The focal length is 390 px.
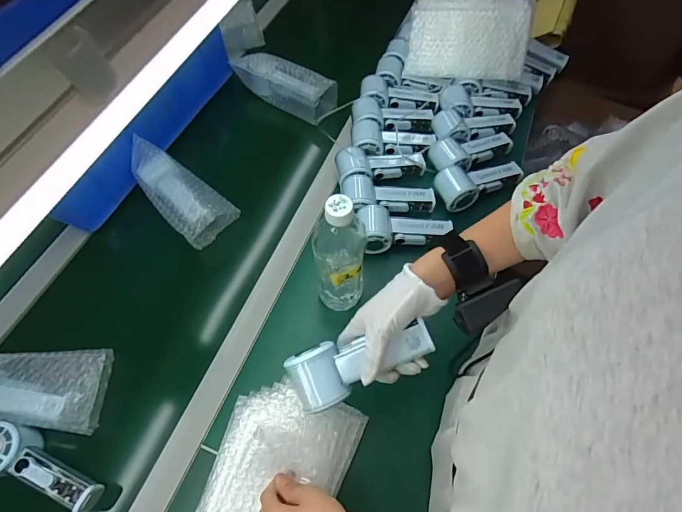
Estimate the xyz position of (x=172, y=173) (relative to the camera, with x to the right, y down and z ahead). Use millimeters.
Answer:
(-283, -138, 654)

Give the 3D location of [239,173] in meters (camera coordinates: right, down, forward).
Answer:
(-0.225, -0.183, 0.869)

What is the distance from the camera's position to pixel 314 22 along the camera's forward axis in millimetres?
1261

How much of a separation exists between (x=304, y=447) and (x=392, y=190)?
0.404m

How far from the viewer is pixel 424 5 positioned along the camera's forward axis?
76.4 centimetres

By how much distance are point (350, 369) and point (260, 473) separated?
164 mm

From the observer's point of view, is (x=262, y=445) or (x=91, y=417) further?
(x=91, y=417)

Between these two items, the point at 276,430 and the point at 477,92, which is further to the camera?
the point at 477,92

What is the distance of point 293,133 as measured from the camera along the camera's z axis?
0.842 meters

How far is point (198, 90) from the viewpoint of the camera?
75.6 cm

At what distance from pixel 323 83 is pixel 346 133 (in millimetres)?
102

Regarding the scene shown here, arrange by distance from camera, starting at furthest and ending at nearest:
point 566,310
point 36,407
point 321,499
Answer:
point 36,407 → point 321,499 → point 566,310

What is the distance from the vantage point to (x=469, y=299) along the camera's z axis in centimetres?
38.2

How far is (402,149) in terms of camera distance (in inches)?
27.38

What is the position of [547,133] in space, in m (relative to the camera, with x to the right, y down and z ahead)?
(0.575, -0.341, 1.088)

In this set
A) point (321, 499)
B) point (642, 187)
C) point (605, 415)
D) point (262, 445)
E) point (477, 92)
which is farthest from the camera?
point (477, 92)

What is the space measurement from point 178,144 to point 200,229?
1.024 feet

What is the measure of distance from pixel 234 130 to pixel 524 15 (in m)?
0.591

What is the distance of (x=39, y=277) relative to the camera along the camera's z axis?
0.614 meters

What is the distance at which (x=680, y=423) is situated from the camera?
137 mm

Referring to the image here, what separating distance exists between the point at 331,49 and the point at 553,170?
4.201 ft

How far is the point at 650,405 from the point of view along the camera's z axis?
14.5 cm

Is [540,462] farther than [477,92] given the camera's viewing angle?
No
